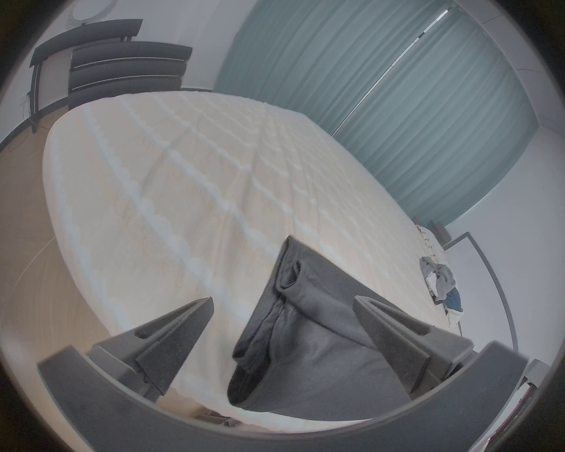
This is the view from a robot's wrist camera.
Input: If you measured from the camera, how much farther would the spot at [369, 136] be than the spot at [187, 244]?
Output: 108.3 centimetres
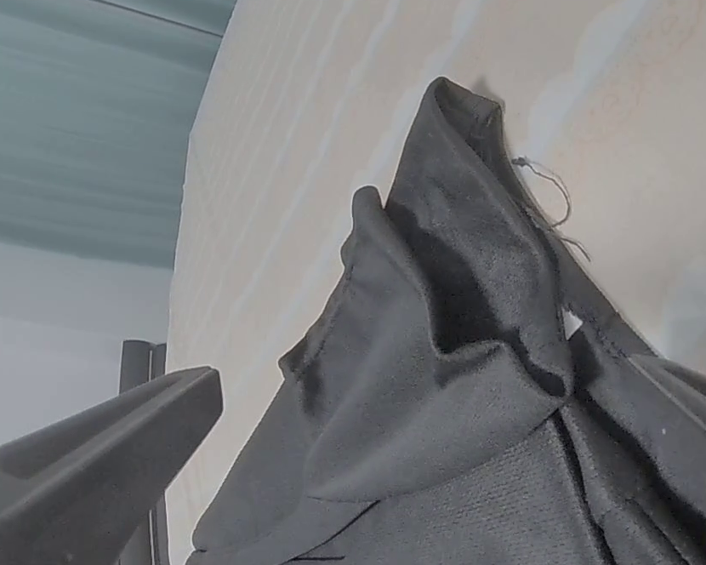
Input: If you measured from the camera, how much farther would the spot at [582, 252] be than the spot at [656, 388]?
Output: 4.3 centimetres
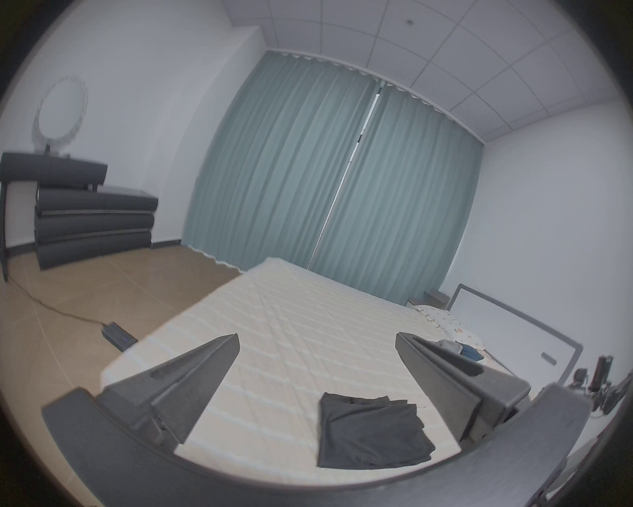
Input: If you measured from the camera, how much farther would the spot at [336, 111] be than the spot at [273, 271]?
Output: 38.4 centimetres
